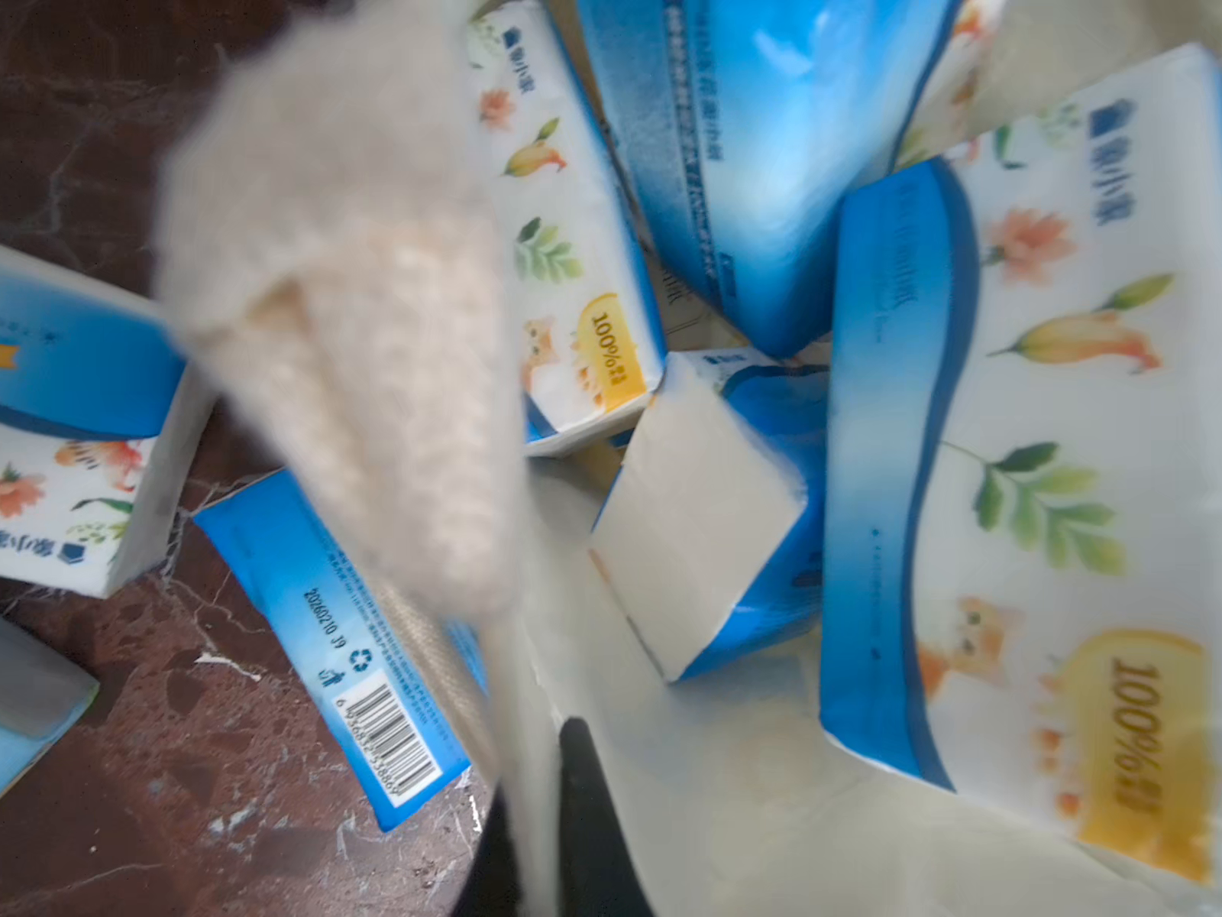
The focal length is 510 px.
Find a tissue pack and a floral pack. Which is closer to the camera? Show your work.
Tissue pack: pixel (1061, 529), depth ~ 10.4 cm
Floral pack: pixel (22, 406), depth ~ 15.3 cm
Comparison: 10.4 < 15.3
Answer: tissue pack
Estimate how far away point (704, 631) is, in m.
0.175
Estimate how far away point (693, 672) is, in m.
0.191
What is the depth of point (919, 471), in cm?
12.4
